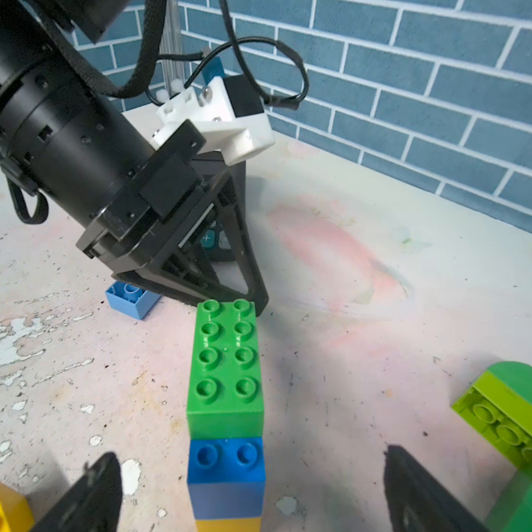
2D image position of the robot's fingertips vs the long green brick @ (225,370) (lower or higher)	Lower
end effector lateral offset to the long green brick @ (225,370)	Left 1 centimeter
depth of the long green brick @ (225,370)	13 centimeters
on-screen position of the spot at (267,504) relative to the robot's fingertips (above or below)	Below
